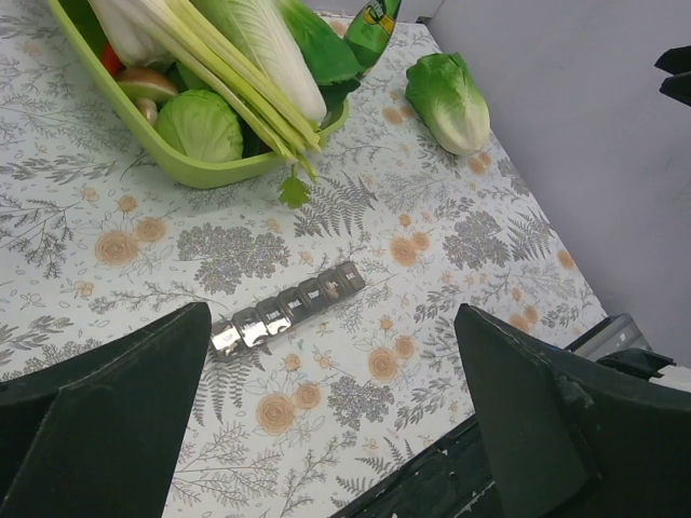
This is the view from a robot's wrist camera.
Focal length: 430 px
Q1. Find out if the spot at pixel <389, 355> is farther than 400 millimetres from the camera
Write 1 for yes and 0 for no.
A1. 1

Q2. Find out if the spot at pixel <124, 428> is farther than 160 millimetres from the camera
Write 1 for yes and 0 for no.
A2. 0

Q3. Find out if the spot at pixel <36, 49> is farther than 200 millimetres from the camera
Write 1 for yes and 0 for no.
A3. 1

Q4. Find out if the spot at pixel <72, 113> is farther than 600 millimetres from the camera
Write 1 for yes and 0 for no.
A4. 0

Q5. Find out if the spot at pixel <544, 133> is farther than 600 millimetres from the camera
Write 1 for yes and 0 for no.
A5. 1

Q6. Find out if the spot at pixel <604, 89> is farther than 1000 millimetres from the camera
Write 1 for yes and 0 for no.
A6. 0

